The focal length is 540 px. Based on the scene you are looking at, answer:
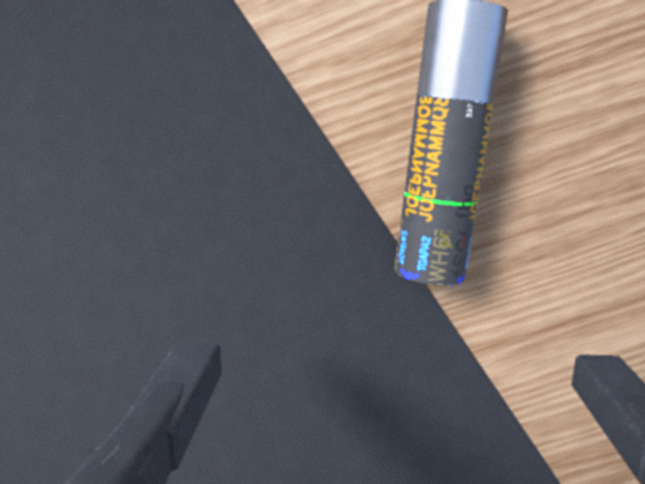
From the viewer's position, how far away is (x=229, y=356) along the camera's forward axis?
157 millimetres

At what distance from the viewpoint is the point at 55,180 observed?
0.146 meters

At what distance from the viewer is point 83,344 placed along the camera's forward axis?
158 millimetres

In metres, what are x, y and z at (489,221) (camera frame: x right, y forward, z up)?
(0.046, 0.145, 0.006)

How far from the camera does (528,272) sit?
0.486 ft

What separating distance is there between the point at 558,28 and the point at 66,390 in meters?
0.167

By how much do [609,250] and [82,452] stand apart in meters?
0.164

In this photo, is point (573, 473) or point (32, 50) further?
point (573, 473)

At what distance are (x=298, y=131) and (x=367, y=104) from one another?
1.9cm

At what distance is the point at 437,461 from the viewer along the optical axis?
0.537ft

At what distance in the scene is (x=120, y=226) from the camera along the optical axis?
0.149m

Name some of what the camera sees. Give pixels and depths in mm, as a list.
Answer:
- battery (449,139): 121 mm

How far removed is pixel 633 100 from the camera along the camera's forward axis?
13.5 centimetres

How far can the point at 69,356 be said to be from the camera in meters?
0.159

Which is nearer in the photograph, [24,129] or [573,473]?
[24,129]

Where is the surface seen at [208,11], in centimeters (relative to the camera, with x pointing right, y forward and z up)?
(-2.7, 13.4, 5.6)

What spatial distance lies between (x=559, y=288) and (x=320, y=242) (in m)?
0.069
